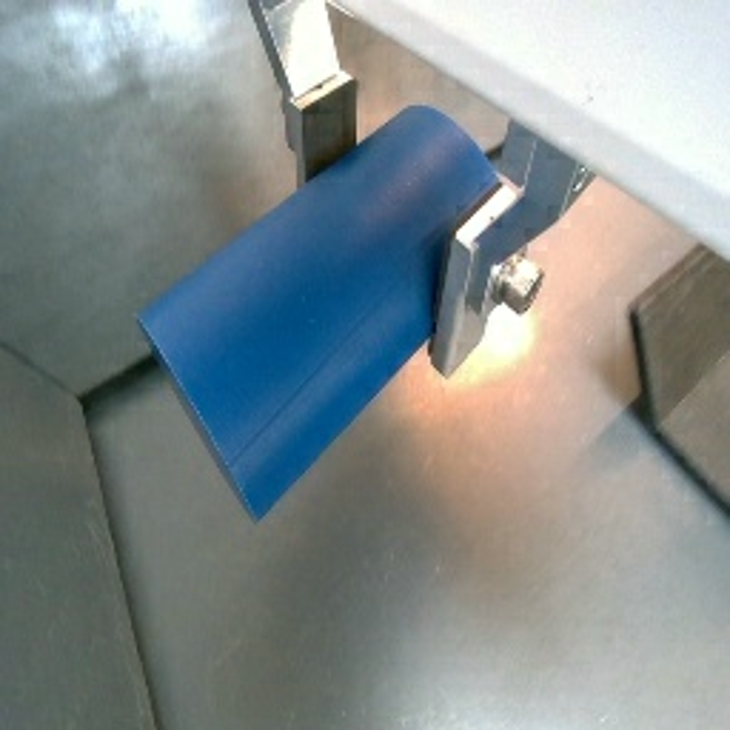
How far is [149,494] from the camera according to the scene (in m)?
0.184

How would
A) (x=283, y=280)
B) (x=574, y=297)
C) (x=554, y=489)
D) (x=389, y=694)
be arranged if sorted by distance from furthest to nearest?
(x=574, y=297), (x=554, y=489), (x=389, y=694), (x=283, y=280)

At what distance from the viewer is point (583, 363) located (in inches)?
8.26

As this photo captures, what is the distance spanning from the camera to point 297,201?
138mm

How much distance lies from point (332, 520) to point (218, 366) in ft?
0.275

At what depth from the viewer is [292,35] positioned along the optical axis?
0.461 ft

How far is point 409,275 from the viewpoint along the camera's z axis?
5.27 inches

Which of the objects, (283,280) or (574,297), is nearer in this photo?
(283,280)

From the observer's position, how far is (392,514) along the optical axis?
178mm

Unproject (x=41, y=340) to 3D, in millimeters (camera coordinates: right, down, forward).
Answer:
(-136, -9, 190)

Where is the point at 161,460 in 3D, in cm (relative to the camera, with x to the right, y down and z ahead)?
(-8.4, 3.0, 19.1)

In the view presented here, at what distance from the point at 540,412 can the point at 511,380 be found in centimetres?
1.6

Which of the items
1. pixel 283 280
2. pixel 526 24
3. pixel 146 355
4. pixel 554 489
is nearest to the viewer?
pixel 526 24

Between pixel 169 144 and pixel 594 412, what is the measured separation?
0.703ft

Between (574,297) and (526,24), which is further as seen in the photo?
(574,297)

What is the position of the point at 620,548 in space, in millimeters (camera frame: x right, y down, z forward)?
(101, 52, 169)

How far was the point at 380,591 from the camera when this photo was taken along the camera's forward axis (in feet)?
0.538

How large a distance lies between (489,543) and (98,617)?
13.9cm

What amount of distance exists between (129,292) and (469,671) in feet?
0.600

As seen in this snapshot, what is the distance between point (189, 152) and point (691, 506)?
0.245 metres

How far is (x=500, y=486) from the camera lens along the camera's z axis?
0.598ft

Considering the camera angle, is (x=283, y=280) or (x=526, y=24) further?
(x=283, y=280)

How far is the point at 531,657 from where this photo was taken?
0.501 feet
